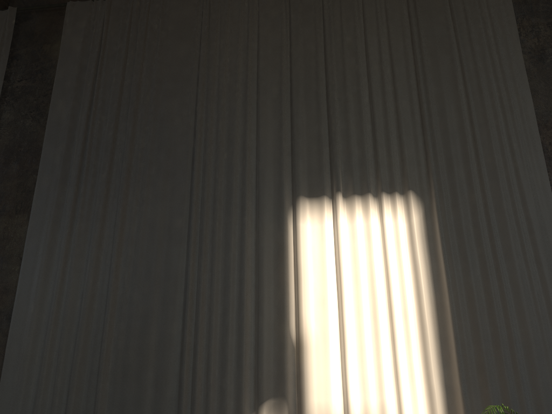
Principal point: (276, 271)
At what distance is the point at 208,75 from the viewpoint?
7831mm

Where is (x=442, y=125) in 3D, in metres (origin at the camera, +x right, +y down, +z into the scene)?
(2.50, -2.18, 7.11)

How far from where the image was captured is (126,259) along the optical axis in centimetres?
695

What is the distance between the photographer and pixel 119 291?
6830 mm

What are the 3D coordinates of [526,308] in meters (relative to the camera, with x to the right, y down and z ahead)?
(3.24, 0.48, 6.11)

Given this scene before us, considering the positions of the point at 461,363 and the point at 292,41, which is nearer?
the point at 461,363

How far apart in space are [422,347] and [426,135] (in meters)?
3.16

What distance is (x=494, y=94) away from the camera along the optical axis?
23.4 feet

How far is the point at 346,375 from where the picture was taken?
6051 mm

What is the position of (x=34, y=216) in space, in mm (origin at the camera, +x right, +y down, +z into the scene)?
(-3732, -837, 7328)

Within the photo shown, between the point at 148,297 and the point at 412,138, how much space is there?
4.54m

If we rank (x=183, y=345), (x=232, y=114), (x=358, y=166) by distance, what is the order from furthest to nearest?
(x=232, y=114) > (x=358, y=166) > (x=183, y=345)

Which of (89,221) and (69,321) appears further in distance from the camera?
(89,221)

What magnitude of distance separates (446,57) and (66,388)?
7504 millimetres

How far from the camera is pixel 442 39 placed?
7.59 m

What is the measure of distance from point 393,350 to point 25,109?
733cm

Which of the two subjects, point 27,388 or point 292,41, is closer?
point 27,388

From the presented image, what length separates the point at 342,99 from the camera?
7.45m

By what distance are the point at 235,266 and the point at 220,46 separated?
3949 millimetres

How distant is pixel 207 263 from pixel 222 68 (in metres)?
3.40

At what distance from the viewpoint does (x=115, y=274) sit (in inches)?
270

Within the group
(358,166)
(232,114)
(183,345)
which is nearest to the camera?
(183,345)

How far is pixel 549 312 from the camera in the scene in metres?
6.10
